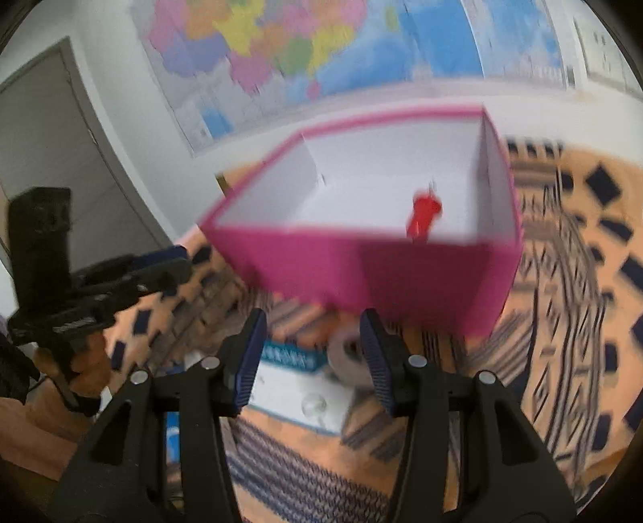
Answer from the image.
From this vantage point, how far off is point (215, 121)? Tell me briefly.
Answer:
The range from the camera to point (215, 121) is 52.7cm.
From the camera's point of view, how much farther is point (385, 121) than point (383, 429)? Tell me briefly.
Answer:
Behind point (383, 429), at a greater camera distance, sits point (385, 121), by 15.7cm.
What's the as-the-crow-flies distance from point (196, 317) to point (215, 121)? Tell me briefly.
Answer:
distance from point (196, 317) to point (215, 121) is roughly 48.3cm
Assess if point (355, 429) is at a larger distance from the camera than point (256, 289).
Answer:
no
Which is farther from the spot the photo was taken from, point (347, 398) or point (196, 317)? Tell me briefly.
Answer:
Comparing how far point (347, 398) and point (196, 317) are from the camera, the farther is point (196, 317).
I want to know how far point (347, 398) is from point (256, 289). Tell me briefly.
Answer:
The distance from point (347, 398) to point (256, 289) is 18.9cm.
